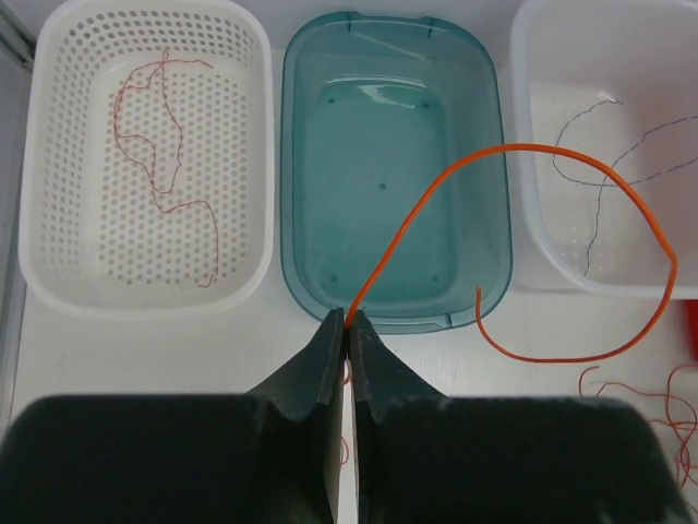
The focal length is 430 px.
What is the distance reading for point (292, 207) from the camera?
459 mm

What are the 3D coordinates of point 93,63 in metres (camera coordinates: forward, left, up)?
(0.513, 0.286, 0.254)

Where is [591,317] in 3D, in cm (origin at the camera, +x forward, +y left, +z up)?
(54.1, -33.4, -5.3)

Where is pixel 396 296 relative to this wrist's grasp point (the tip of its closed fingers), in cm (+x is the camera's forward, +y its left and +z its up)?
(37.6, -7.8, -0.9)

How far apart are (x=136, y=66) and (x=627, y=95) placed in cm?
65.3

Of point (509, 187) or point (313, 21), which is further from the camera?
point (313, 21)

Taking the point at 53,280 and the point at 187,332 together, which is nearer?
the point at 53,280

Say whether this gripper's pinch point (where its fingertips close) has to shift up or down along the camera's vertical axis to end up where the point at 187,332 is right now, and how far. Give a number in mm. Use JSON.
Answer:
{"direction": "down", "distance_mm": 48}

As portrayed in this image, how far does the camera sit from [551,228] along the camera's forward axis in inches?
21.67

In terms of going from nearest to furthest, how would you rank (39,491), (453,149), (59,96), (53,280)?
(39,491) → (53,280) → (59,96) → (453,149)

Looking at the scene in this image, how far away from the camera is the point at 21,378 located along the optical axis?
478 mm

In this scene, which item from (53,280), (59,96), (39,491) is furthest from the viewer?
(59,96)

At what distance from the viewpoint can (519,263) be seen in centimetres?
47.1

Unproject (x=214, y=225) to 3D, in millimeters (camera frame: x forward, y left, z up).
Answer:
(516, 143, 60)

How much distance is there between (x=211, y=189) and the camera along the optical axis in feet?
1.717

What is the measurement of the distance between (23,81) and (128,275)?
31.2cm

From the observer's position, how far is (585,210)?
0.558 meters

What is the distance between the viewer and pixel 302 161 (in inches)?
20.67

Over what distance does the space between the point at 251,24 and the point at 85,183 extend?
26.5cm

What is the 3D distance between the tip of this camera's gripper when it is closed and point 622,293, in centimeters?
37.8

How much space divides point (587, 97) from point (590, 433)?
2.287ft

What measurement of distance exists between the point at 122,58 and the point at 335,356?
22.83 inches

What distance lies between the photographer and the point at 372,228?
53.6 centimetres

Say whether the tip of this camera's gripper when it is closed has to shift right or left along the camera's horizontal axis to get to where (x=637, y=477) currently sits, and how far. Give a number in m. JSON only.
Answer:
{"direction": "right", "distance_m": 0.023}

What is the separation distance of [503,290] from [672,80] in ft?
1.210

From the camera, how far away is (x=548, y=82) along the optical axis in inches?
22.45

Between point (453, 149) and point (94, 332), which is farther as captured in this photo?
point (453, 149)
